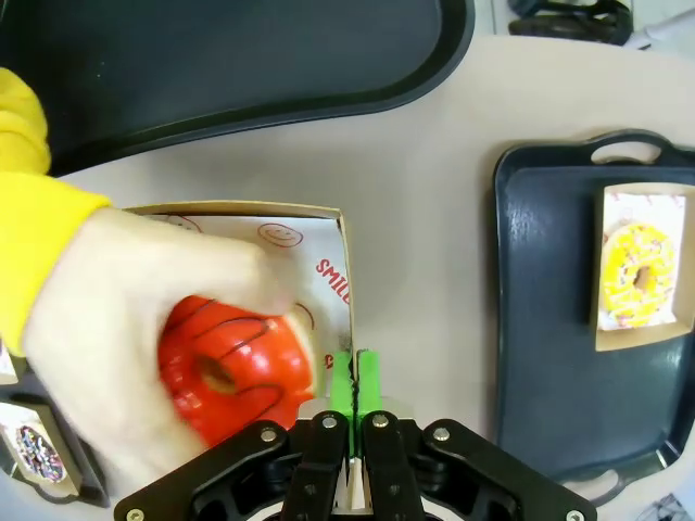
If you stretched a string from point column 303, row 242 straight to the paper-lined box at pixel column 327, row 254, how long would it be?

The direct distance between point column 303, row 242 and the paper-lined box at pixel column 327, row 254 works out to 1 centimeter.

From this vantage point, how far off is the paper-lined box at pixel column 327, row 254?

The camera is separated from the paper-lined box at pixel column 327, row 254 by 15 centimeters.

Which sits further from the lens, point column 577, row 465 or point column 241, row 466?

Seen from the camera, of point column 241, row 466 and point column 577, row 465 the further one is point column 577, row 465.

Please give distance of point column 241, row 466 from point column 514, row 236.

Measured point to point, point column 241, row 466 and point column 514, row 236 are 29 centimeters apart.

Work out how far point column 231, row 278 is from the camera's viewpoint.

The depth of point column 231, row 278 is 14 centimeters.

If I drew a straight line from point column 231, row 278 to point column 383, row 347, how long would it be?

The distance of point column 231, row 278 from point column 383, row 347 is about 23 centimeters.

